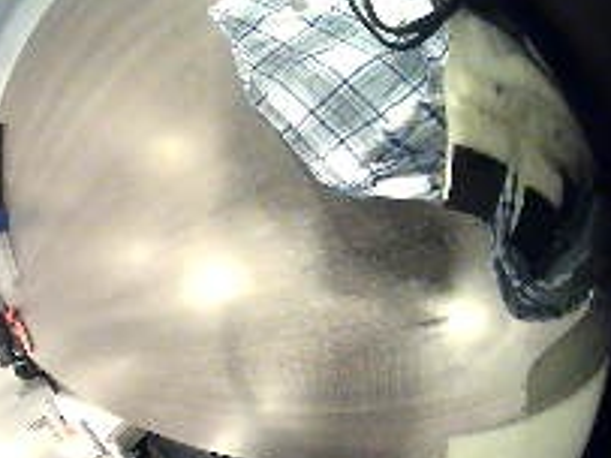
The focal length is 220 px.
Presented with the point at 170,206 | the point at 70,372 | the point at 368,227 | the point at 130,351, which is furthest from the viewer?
the point at 70,372

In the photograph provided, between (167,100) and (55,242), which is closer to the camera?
(167,100)

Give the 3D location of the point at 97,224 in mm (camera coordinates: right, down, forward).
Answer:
(-259, -23, 211)

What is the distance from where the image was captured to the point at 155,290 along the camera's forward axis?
0.660ft

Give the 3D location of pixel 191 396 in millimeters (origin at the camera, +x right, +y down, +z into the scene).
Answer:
(-128, 207, 202)

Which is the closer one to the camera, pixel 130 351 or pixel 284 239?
pixel 284 239

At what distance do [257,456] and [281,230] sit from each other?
0.283 meters

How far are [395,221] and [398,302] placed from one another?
5.8 cm

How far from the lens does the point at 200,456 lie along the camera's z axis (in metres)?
0.607

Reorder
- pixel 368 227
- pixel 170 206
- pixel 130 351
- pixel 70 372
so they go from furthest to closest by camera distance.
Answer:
pixel 70 372 → pixel 130 351 → pixel 170 206 → pixel 368 227

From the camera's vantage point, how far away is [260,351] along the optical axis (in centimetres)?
18.5

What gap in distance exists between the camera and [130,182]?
0.198m

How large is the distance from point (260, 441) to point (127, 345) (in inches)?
9.03

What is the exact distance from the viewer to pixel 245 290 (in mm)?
185

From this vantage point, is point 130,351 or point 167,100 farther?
point 130,351

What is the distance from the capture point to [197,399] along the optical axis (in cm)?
20.1

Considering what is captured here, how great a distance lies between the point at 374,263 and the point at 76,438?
9.726ft

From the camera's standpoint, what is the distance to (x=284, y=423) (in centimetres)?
18.5

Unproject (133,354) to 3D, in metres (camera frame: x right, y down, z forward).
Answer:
(-0.230, 0.170, 0.215)

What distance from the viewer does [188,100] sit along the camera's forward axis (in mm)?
184

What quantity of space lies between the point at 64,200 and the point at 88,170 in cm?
9.2

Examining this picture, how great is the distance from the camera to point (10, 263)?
267 mm

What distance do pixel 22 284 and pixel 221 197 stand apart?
0.748 metres
